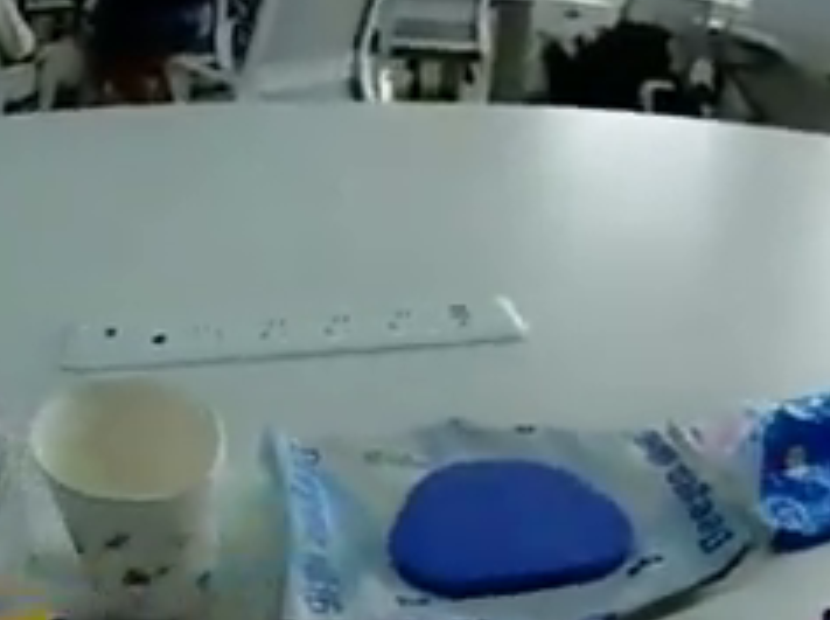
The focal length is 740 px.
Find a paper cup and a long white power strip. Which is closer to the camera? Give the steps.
Paper cup: at (124, 446), depth: about 26.7 cm
Long white power strip: at (131, 341), depth: about 43.7 cm
Depths: 26.7 < 43.7
Closer to the camera: paper cup
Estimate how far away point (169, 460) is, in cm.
26.1
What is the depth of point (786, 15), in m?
2.64
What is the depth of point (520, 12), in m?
3.13
